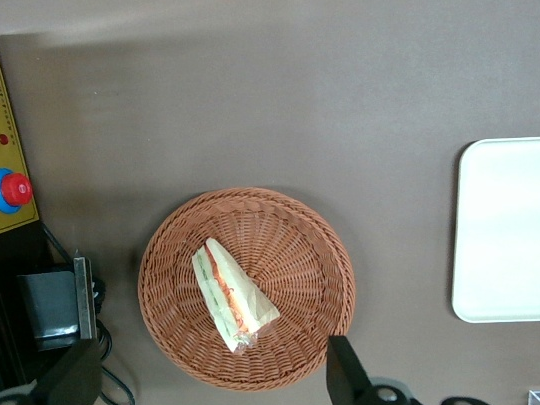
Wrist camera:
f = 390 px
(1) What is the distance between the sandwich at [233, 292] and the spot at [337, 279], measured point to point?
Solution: 14.4 cm
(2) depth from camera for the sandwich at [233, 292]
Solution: 47.5 cm
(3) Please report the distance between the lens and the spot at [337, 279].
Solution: 52.3 cm
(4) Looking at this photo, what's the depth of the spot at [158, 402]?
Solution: 61.3 cm
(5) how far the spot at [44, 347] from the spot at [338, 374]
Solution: 52.8 cm
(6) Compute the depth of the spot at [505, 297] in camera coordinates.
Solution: 56.4 cm
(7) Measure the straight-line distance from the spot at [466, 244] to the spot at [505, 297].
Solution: 10.4 cm
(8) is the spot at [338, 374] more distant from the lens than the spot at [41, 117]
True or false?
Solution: false
